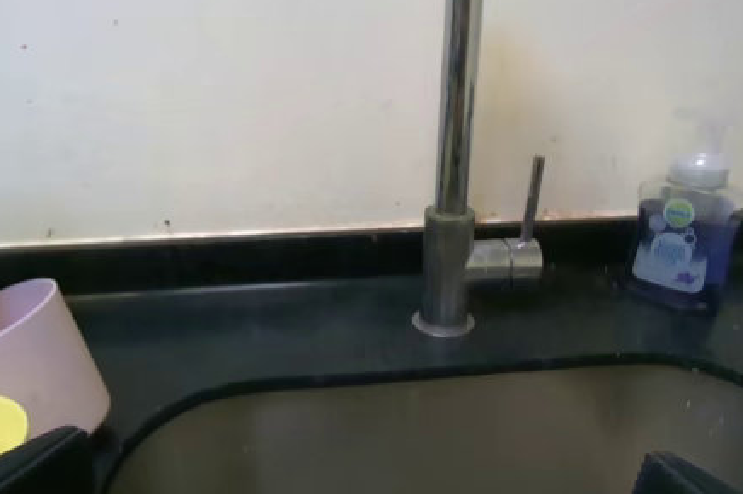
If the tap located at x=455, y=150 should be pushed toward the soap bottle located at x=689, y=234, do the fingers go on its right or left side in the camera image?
left
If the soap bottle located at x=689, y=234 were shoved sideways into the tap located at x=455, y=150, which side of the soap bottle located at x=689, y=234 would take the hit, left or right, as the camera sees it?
left
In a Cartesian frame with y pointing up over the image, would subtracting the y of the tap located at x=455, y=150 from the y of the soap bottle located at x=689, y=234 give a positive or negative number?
negative
